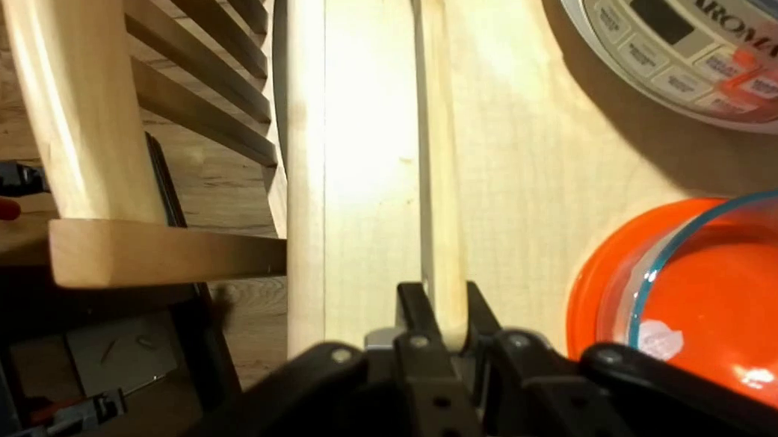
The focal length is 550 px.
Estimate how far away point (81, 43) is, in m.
0.263
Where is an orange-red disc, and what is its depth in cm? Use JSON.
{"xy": [638, 229], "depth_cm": 33.7}
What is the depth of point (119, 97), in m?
0.278
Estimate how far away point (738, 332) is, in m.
0.332
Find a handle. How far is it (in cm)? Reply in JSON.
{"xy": [446, 175], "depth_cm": 16.6}
